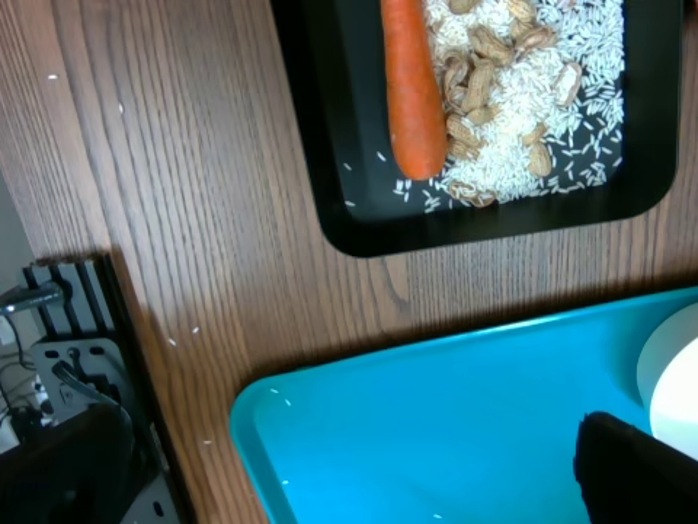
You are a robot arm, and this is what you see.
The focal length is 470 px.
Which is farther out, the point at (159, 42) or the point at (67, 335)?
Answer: point at (67, 335)
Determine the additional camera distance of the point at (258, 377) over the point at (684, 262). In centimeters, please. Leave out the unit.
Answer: 6.3
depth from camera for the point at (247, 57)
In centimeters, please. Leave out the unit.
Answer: 27.7
